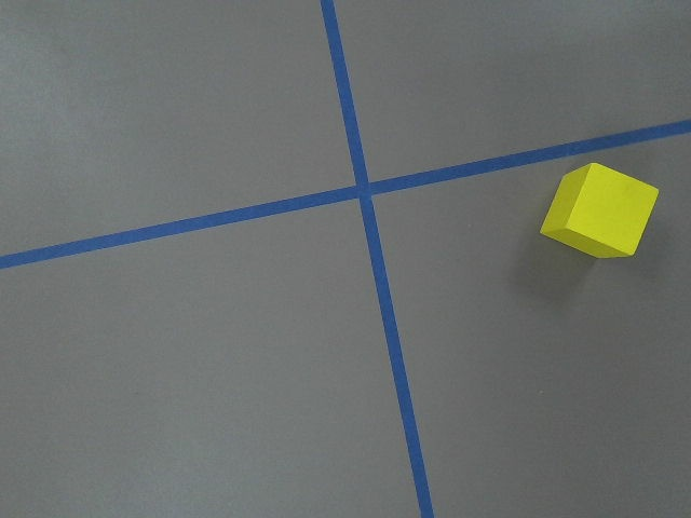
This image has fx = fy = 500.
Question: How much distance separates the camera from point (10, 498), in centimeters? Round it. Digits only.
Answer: 41

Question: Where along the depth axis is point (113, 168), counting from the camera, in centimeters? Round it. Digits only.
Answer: 40

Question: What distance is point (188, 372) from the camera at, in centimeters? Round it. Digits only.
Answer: 40

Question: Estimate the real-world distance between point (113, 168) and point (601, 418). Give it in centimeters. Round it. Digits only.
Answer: 43

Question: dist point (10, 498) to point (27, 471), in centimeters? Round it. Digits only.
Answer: 3

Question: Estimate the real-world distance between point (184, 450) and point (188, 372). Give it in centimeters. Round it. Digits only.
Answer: 6

